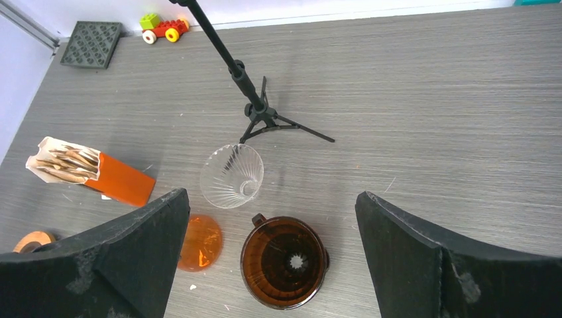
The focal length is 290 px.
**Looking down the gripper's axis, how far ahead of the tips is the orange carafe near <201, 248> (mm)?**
Around 108 millimetres

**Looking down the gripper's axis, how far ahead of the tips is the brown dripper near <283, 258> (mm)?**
Around 78 millimetres

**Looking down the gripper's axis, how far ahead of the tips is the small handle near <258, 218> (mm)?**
Around 103 millimetres

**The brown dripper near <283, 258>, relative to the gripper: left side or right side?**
Right

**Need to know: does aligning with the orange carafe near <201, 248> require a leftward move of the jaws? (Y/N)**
Y

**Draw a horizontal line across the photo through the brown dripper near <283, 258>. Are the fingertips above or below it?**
Above

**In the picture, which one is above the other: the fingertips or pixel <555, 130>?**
Pixel <555, 130>

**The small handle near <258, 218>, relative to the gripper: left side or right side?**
Left

